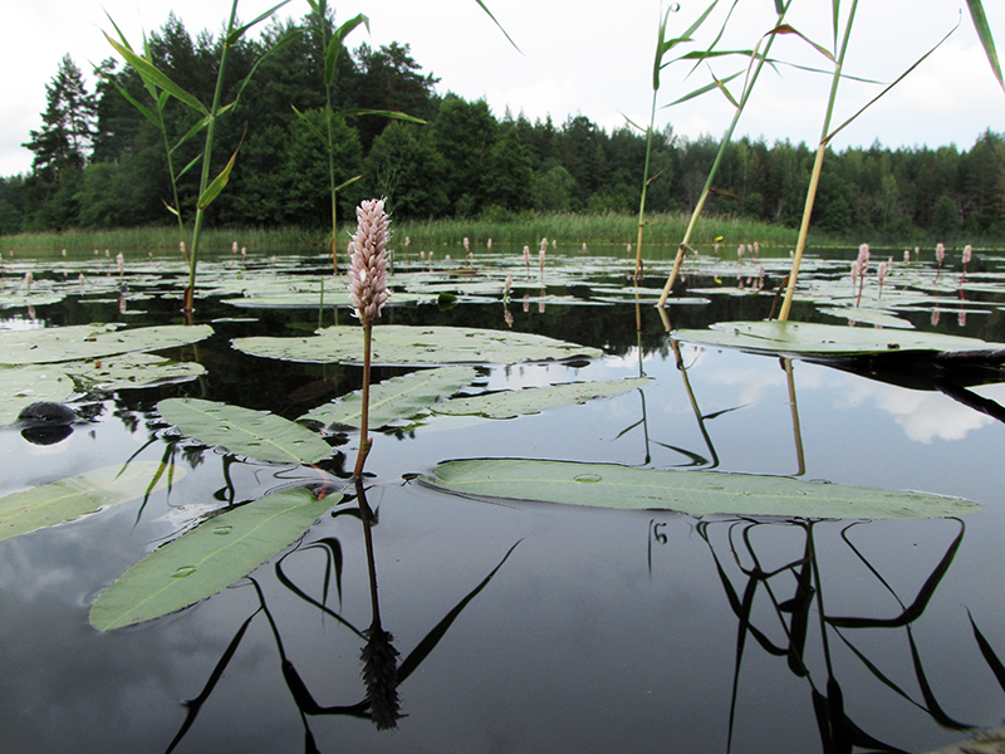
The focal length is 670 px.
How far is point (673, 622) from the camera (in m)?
0.117
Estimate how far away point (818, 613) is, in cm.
11.7
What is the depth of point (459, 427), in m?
0.208
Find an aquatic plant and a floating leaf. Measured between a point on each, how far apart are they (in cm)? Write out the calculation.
Aquatic plant: pixel (367, 292), depth ~ 14.6 cm
Floating leaf: pixel (680, 489), depth ~ 15.2 cm
Gap across the image ~ 8.2 cm
Depth gap = 15.2 - 14.6 = 0.6 cm
Total distance = sqrt(gap across the image**2 + depth gap**2) = sqrt(8.2**2 + 0.6**2) = 8.2 cm
